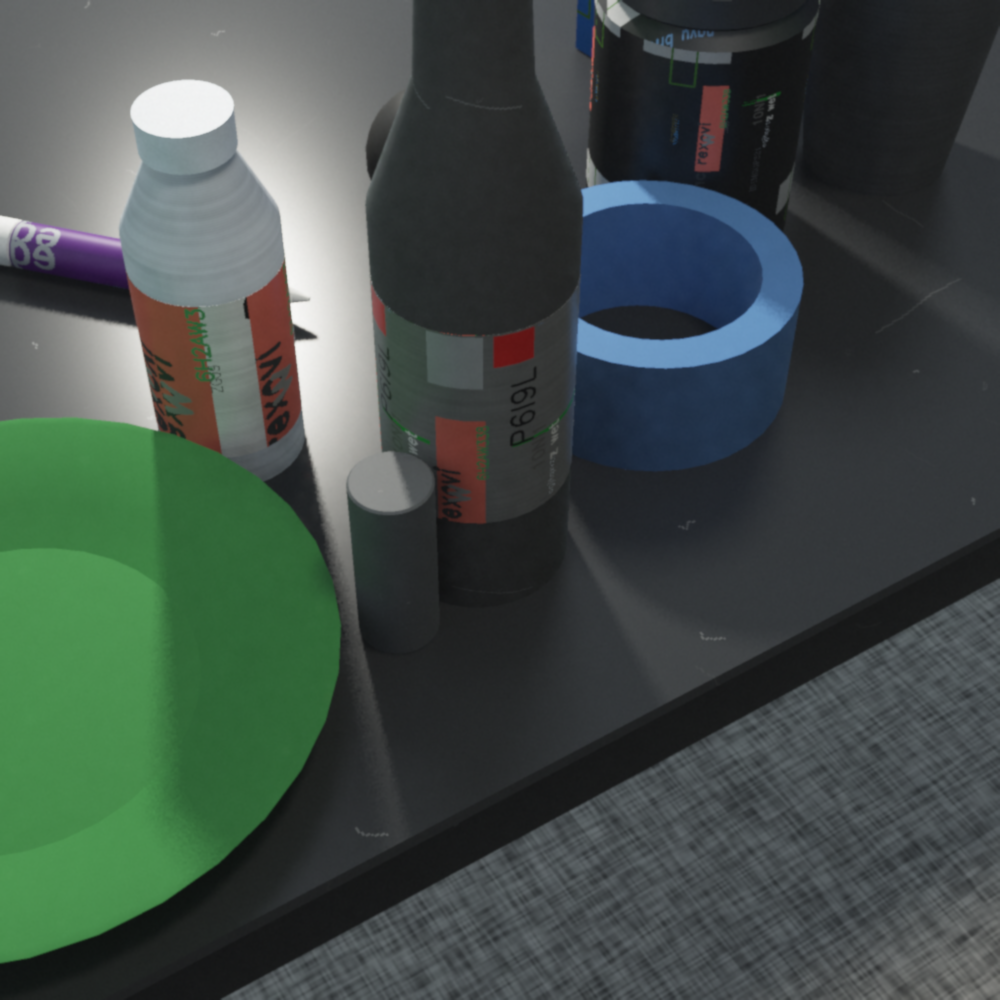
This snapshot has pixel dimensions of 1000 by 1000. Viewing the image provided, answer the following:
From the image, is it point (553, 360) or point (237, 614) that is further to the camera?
point (237, 614)

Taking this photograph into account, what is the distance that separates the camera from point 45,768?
0.489 meters

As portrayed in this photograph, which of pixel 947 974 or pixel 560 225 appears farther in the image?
pixel 947 974

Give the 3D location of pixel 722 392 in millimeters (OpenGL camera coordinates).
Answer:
(75, 36, -560)

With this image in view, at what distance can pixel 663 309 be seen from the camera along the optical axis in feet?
2.101

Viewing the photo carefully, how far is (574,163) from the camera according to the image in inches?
27.81

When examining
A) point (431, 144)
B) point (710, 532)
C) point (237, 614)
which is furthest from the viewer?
point (710, 532)

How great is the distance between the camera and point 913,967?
4.160 feet

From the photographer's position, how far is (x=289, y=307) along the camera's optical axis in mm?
546

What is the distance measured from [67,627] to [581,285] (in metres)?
0.229

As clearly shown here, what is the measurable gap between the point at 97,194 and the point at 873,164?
319 millimetres

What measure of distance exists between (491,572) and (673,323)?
0.157 metres

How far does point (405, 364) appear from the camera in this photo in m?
0.471

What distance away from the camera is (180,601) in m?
0.533

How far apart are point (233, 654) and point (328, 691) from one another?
0.042 m

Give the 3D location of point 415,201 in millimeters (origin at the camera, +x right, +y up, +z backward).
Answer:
(-22, 78, -434)

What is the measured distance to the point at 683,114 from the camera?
59.5 cm
